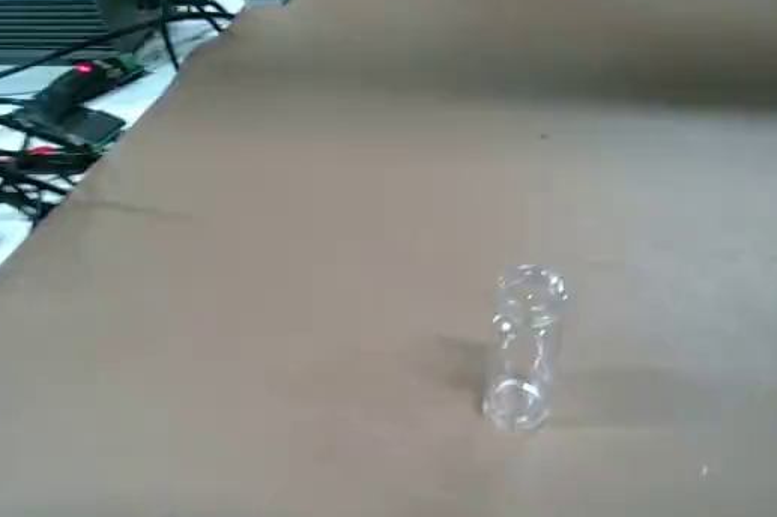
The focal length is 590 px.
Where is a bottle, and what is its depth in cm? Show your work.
Location: (532, 298)
Edge pixels: (493, 343), (556, 353)
Apparent span = sqrt((556 - 493)**2 + (353 - 343)**2) = 64 px
Actual span ~ 2.7 cm
Distance from the camera = focal length * actual span / apparent span = 590 * 2.7 / 64 = 24.9 cm
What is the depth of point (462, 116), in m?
0.398
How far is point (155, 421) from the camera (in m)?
0.264
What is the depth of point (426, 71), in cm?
44.4
